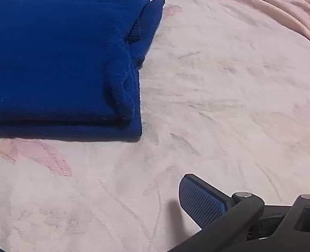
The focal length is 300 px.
<question>State how much farther from the camera the bed located at (x=232, y=84) is than pixel (x=165, y=208).</question>
<answer>Roughly 8.9 cm</answer>
<question>State how much farther from the camera the folded blue garment located at (x=26, y=60) is than pixel (x=128, y=110).</question>
<answer>Roughly 2.9 cm</answer>
<question>State how much farther from the camera pixel (x=92, y=160) is than pixel (x=224, y=237).</question>
<answer>Roughly 11.1 cm</answer>
<question>So how far away from us is pixel (x=236, y=114) in this picture?</question>
<answer>Roughly 22.5 cm</answer>
<question>Please compute the straight-line distance between the bed located at (x=232, y=84) and pixel (x=165, y=208).</question>
<answer>Roughly 13.4 cm</answer>
<question>Let me check the distance from the folded blue garment located at (x=26, y=60) to pixel (x=224, y=237).</question>
<answer>Roughly 20.6 cm</answer>
<question>Estimate the distance between the camera and pixel (x=173, y=106).</question>
<answer>Roughly 22.5 cm</answer>
